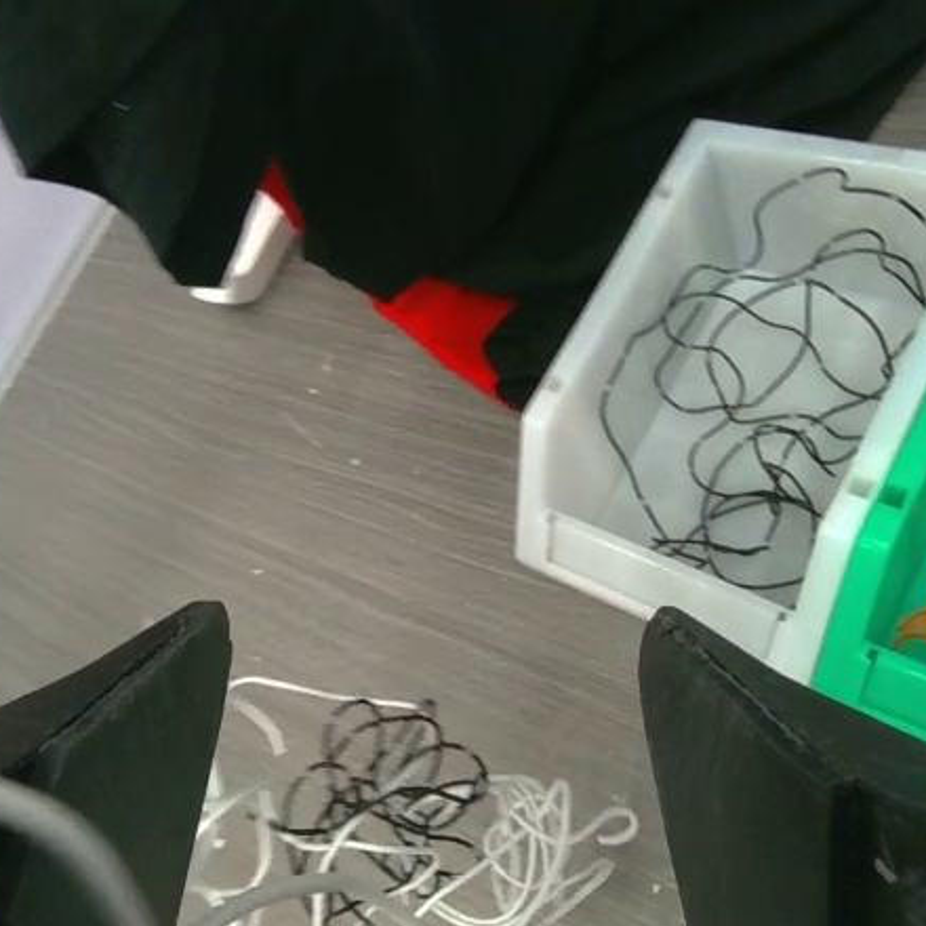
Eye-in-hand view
Side of the white bin @ (689,394) with respect to the end effector: left or right? Answer in a sentence.
Answer:
Aligning the TCP with the white bin @ (689,394) requires a shift to the right.
What's the along-axis gap between the gripper tips and the white bin @ (689,394)? (Unit: cm) Answer in a sentence.
Answer:
The white bin @ (689,394) lies ahead of the gripper tips, along the gripper axis, by 20.8 cm.
